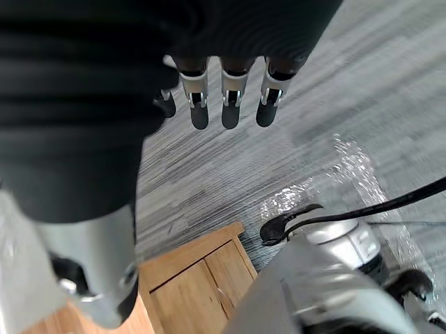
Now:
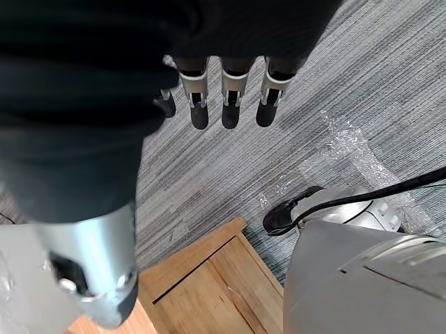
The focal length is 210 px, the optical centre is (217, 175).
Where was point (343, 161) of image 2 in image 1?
[347, 185]
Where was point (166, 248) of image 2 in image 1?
[164, 239]
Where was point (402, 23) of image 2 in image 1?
[428, 61]
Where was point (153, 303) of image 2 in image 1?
[149, 292]
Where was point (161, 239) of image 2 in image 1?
[160, 230]
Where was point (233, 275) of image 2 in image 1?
[223, 277]
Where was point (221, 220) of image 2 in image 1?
[220, 221]
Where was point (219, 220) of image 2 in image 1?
[219, 221]
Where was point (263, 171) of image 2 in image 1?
[268, 181]
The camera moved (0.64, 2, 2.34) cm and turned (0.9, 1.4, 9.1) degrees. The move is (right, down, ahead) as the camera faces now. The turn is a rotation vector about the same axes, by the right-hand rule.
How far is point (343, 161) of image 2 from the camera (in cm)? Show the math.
Same point in image 1: (347, 185)
Lens distortion: small
Corrected for the turn = (347, 185) rotated by (-0.9, -1.4, -9.1) degrees = (340, 168)
Parallax in y = 168 - 161 = 7 px, too small to triangulate
Depth by eye ≈ 56.2 cm
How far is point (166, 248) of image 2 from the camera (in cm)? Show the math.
Same point in image 1: (164, 239)
Lens distortion: small
Corrected for the turn = (164, 239) rotated by (-0.9, -1.4, -9.1) degrees = (169, 251)
Parallax in x = 169 - 166 = 3 px, too small to triangulate
Depth by eye ≈ 76.5 cm
